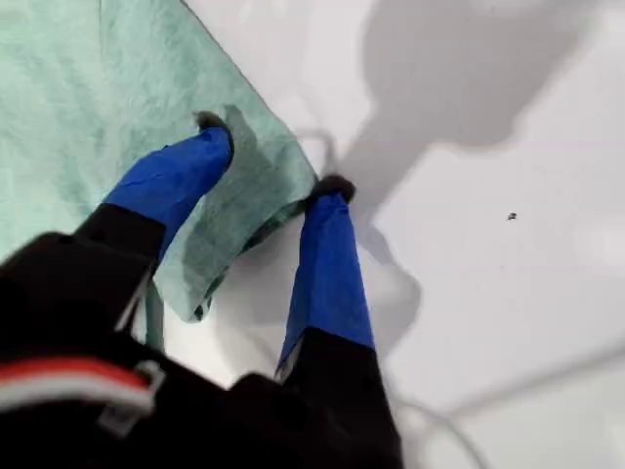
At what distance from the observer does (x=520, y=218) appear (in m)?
0.132

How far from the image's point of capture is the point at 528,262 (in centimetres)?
13.7

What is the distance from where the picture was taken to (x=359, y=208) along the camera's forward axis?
160 millimetres

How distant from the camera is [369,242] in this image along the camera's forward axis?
16.5 cm
